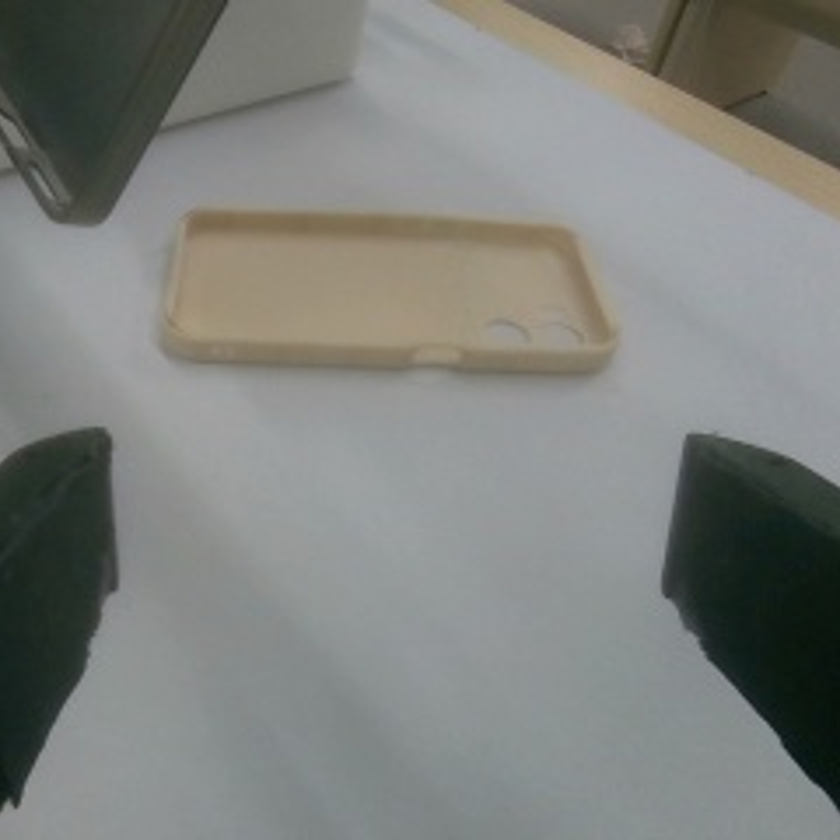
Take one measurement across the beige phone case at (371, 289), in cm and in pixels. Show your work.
Actual size ≈ 16.9 cm
Edge pixels: (170, 283), (604, 298)
Size in the image = √((604 − 170)² + (298 − 283)²) = 434 px
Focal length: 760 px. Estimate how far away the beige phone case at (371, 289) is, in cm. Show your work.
Distance from the camera = focal length × actual size / size in the image = 760 × 16.9 / 434 = 29.6 cm
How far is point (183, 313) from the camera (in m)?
0.284
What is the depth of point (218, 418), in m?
0.253
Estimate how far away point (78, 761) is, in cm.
18.1
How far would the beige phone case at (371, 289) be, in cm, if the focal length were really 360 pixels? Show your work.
Distance from the camera = focal length × actual size / size in the image = 360 × 16.9 / 434 = 14.0 cm
